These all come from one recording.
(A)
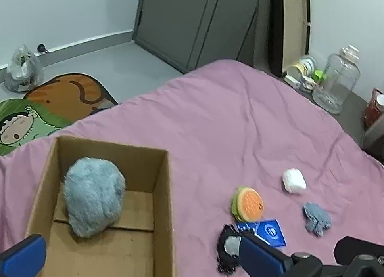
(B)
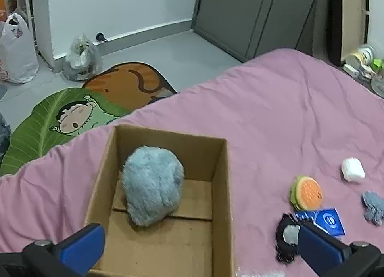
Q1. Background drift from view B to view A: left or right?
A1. left

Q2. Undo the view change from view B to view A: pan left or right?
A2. left

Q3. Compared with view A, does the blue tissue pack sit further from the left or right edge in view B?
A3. left

